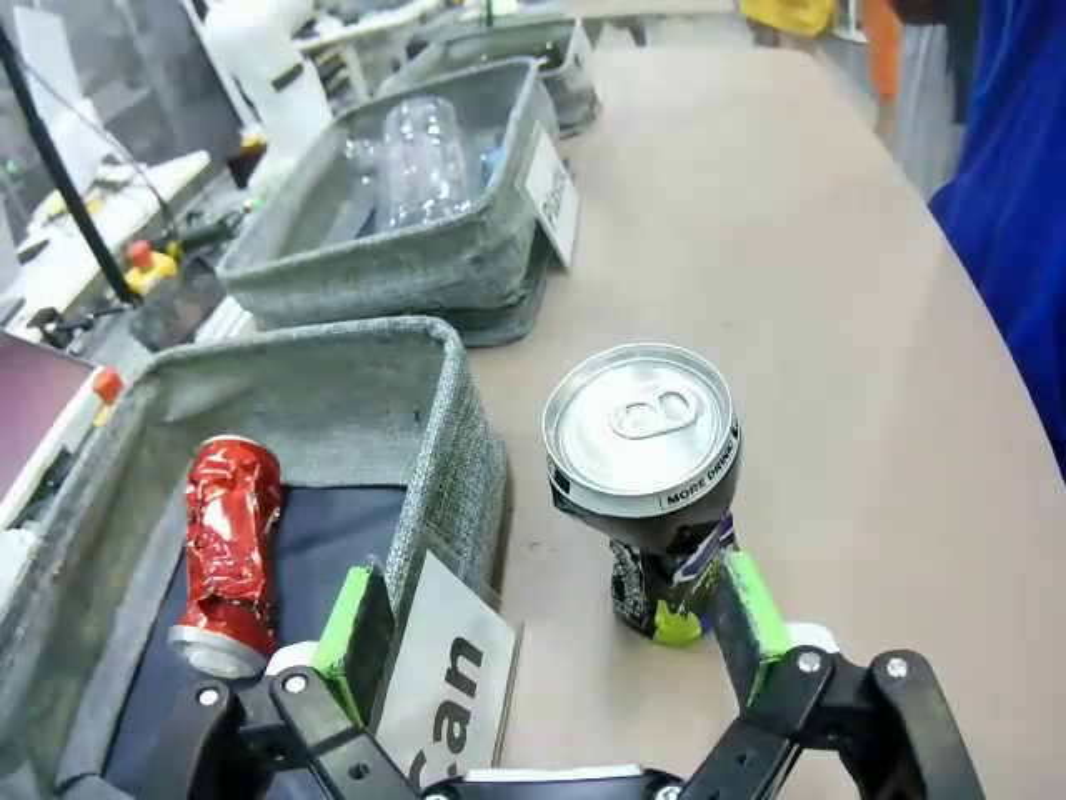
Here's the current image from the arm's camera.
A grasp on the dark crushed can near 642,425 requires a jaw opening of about 5.1 centimeters.
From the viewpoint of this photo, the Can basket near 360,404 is 33.3 centimeters away.
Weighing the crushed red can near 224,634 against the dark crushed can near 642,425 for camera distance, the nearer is the dark crushed can.
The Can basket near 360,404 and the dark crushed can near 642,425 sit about 21.1 centimeters from each other.
